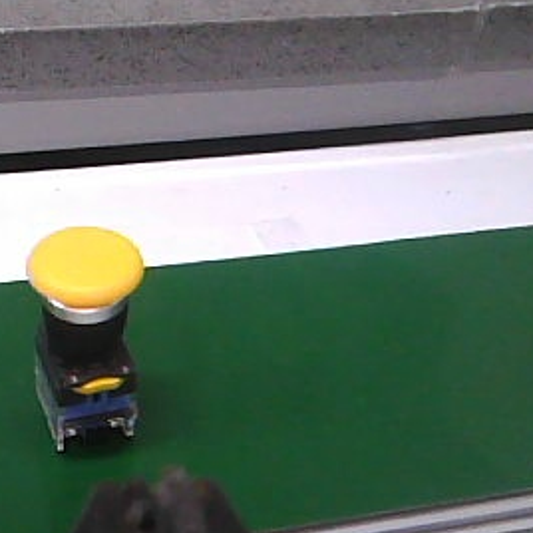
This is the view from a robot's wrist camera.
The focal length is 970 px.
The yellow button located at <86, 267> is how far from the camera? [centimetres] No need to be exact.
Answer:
31
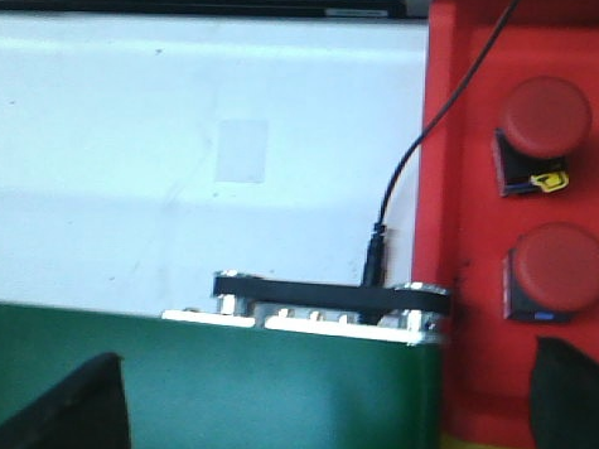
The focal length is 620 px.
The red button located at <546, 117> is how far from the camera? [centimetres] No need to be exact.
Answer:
27
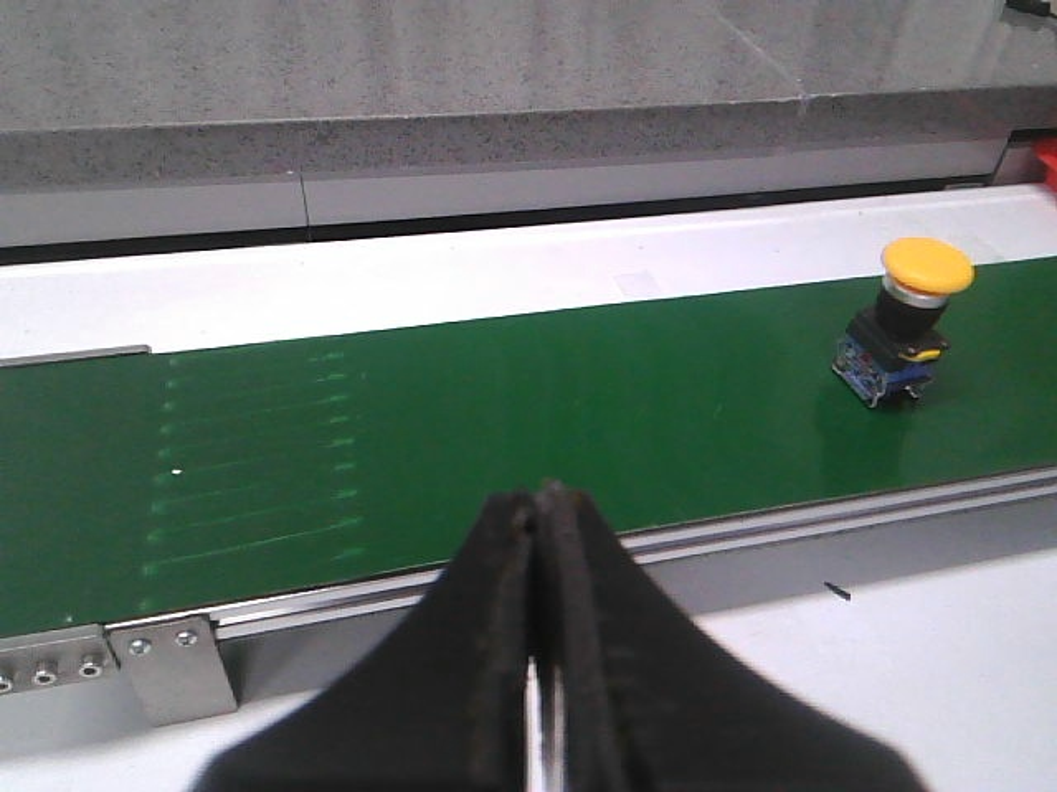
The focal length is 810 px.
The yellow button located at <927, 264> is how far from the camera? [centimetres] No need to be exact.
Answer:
35
